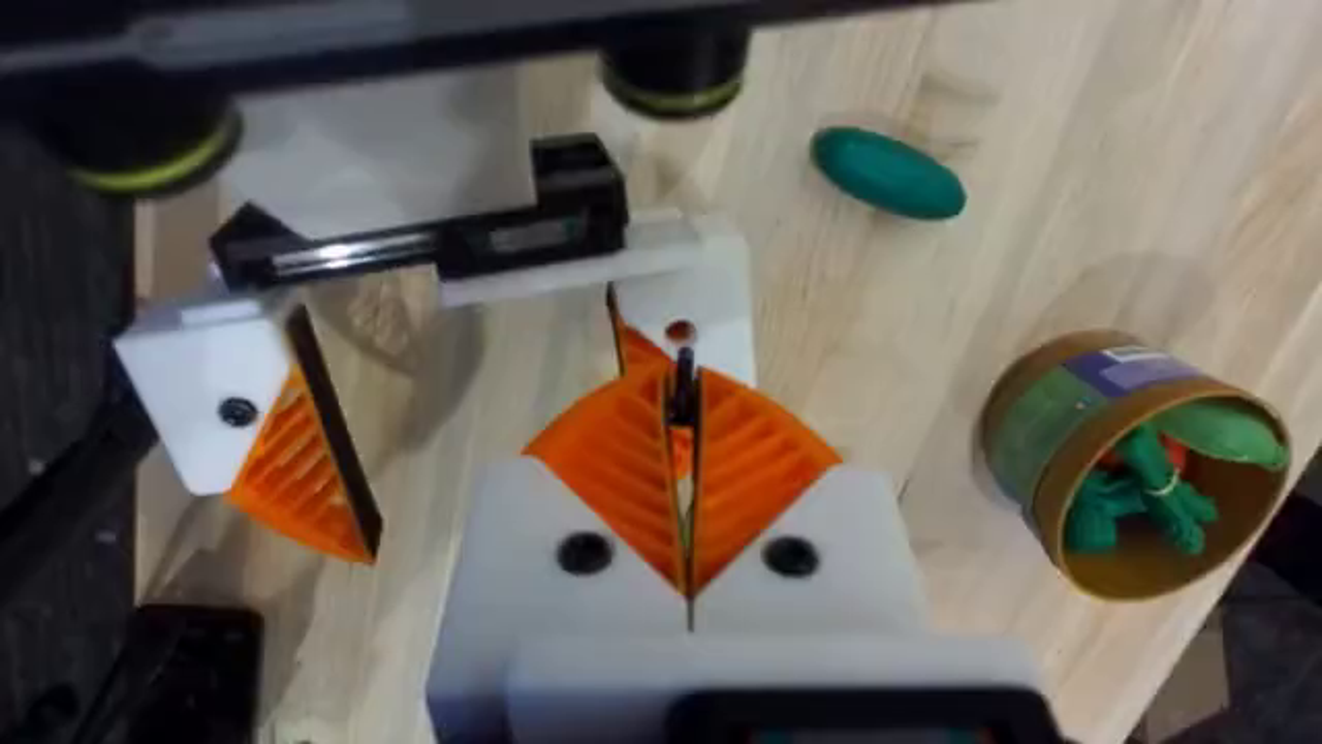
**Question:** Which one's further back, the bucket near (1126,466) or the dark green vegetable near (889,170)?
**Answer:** the bucket

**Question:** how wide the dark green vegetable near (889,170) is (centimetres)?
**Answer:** 3.4 centimetres

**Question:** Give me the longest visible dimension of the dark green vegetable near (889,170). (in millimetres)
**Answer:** 89 millimetres

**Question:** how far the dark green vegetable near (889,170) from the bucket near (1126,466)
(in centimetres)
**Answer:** 23.2 centimetres

